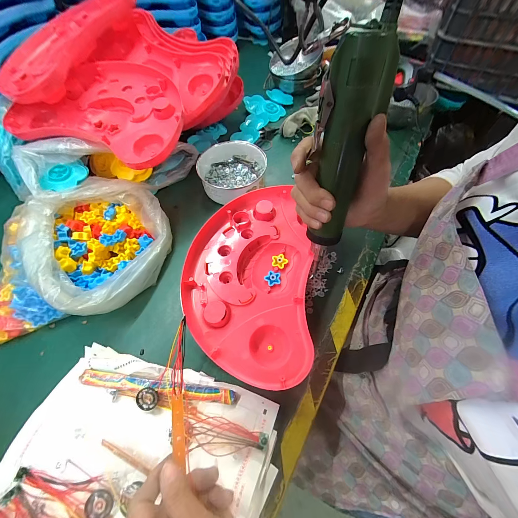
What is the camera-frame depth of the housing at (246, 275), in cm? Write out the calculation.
Opposite edges: (271, 186), (269, 391)
Real span across the line of sight ≈ 33.2 cm
Span in pixels = √((271 - 269)² + (391 - 186)²) = 205 px
Focal length ≈ 240 px
Depth = focal length × real span / span in pixels = 240 × 33.2 / 205 = 38.9 cm
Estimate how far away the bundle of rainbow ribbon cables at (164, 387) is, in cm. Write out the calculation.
Opposite edges: (79, 378), (235, 400)
Real span across the line of sight ≈ 21.0 cm
Span in pixels = √((235 - 79)² + (400 - 378)²) = 158 px
Depth = focal length × real span / span in pixels = 240 × 21.0 / 158 = 31.9 cm
